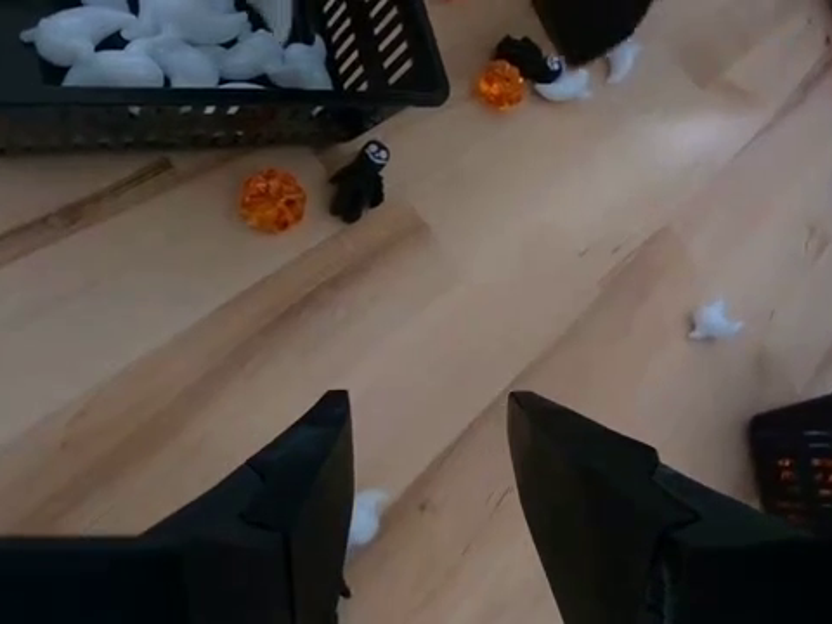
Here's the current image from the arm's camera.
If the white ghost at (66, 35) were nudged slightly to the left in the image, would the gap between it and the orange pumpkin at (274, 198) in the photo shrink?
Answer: no
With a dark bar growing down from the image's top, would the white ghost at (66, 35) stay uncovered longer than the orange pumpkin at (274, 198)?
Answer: no
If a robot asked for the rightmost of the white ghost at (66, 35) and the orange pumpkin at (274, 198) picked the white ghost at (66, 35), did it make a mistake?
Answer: yes
